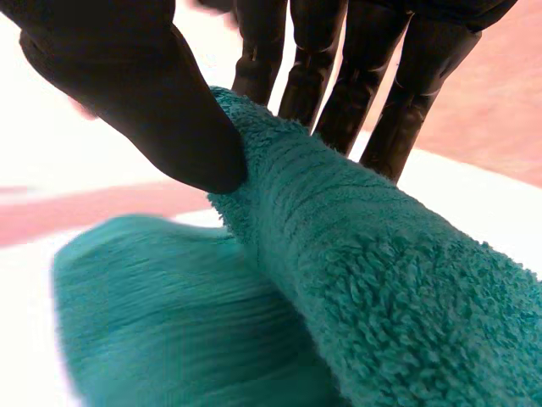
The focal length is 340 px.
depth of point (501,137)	56 cm.
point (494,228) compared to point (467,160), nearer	Point (494,228).
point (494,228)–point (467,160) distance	28 cm.
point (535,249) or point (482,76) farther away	Point (482,76).
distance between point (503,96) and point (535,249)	33 cm.
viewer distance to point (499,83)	55 cm.
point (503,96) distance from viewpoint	55 cm.
